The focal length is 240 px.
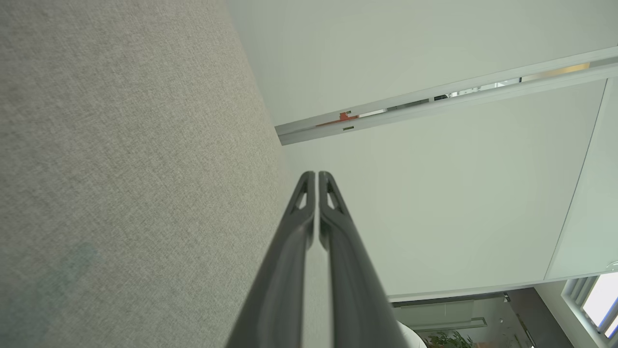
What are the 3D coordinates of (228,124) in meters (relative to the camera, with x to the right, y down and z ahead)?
(-0.093, -0.049, 0.273)

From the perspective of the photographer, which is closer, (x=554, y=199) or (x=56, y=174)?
(x=56, y=174)

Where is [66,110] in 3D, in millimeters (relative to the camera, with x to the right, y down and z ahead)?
(-136, -31, 125)

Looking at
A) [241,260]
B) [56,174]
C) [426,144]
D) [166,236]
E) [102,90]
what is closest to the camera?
[56,174]

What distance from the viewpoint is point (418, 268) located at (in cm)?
104.7

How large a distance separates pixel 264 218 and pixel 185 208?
0.129 metres

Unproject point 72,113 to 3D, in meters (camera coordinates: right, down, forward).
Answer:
(-0.135, -0.030, 0.128)

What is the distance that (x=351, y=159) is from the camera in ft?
2.638

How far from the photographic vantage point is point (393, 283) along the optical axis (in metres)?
1.127

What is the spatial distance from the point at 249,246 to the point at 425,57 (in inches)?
25.19

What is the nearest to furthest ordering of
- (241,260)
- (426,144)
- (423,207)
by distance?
1. (241,260)
2. (426,144)
3. (423,207)

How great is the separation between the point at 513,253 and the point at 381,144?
774mm

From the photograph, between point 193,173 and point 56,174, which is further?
point 193,173

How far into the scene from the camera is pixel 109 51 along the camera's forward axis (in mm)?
154

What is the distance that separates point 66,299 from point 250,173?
202 mm

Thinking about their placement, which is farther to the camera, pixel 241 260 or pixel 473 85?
pixel 473 85

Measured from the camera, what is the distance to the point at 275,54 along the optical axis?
25.96 inches

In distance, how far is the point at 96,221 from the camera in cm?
13.2

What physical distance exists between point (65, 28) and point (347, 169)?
0.756 metres

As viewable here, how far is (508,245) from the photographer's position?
926mm

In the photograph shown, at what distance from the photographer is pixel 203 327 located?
189mm

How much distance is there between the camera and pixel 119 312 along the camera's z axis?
0.443 ft

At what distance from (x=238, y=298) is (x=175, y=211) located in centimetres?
11.5
